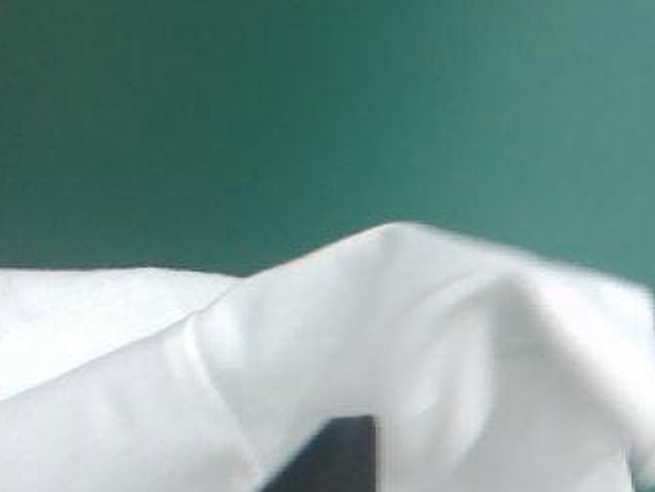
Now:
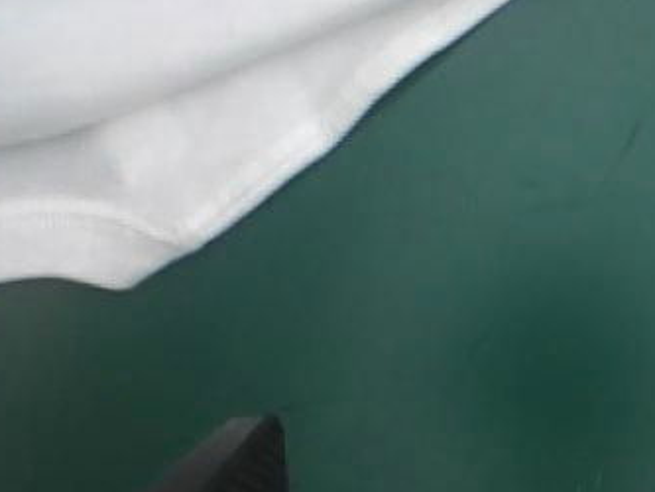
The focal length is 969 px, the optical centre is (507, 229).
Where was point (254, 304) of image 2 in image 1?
out of view
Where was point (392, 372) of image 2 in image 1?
out of view
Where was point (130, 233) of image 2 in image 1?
out of view
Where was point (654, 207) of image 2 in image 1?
out of view
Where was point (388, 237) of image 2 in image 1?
out of view
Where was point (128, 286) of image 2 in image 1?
out of view
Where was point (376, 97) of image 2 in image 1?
out of view
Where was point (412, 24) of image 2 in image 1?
out of view
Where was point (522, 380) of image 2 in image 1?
out of view
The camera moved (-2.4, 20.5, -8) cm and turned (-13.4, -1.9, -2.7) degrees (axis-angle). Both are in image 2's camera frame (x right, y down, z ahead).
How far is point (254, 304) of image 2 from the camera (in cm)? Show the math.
Match in image 1: out of view, so can't triangulate
Estimated depth ≈ 31.6 cm
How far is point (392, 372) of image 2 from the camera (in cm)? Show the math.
Match in image 1: out of view, so can't triangulate
Estimated depth ≈ 31.4 cm
